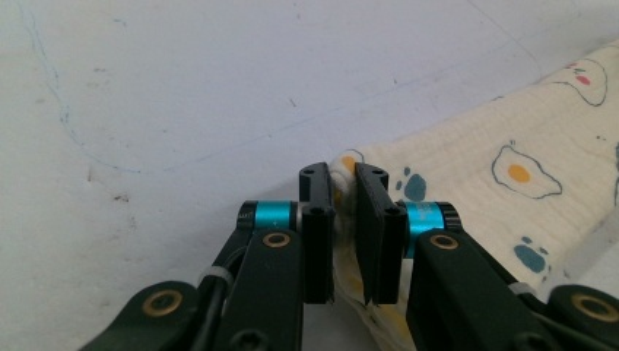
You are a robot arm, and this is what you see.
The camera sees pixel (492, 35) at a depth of 234 mm.
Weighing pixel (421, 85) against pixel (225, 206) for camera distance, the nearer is pixel (225, 206).
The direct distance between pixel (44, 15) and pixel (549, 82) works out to 268 mm.
